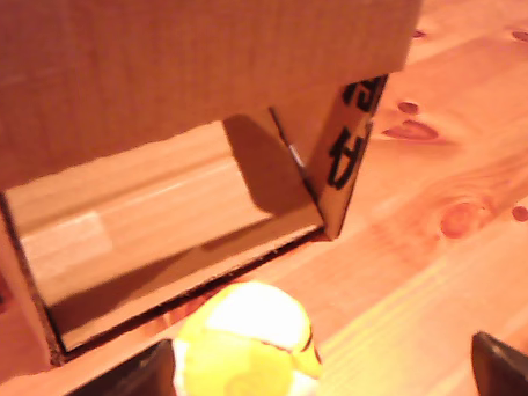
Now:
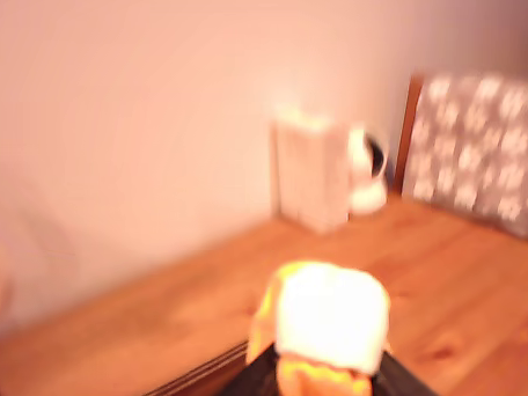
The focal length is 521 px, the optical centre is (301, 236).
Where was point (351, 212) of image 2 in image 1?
out of view
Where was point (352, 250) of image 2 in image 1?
out of view
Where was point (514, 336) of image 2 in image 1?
[496, 32]
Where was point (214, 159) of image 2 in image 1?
out of view
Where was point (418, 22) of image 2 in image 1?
out of view
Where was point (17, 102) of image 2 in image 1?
out of view
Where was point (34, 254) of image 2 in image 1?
out of view
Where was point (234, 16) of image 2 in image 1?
out of view
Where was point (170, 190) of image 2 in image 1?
out of view
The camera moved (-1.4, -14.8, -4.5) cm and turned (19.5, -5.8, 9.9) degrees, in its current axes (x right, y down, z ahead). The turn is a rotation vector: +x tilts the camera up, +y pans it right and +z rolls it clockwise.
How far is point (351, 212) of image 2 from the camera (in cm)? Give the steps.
Match in image 1: out of view, so can't triangulate
Estimated depth ~ 74.3 cm
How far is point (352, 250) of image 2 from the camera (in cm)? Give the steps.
Match in image 1: out of view, so can't triangulate
Estimated depth ~ 67.5 cm
